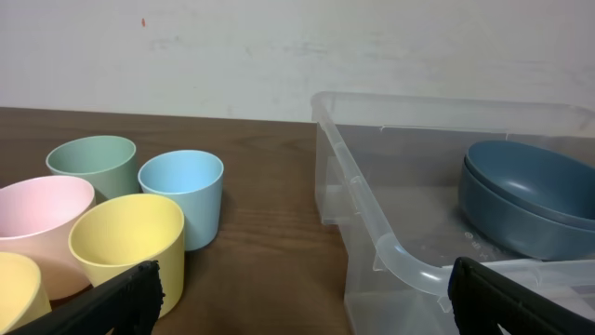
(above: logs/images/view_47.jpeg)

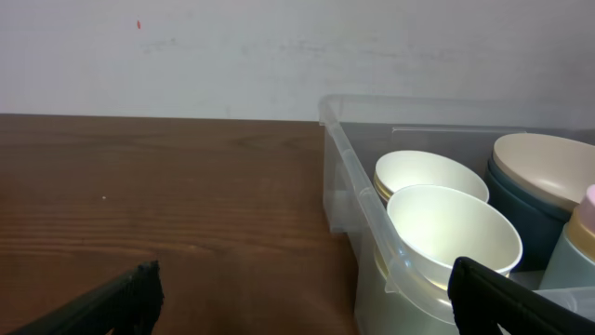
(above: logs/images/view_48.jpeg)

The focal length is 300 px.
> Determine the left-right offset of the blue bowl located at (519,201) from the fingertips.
21.7 cm to the right
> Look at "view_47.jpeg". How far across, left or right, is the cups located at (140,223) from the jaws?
13.7 cm to the left
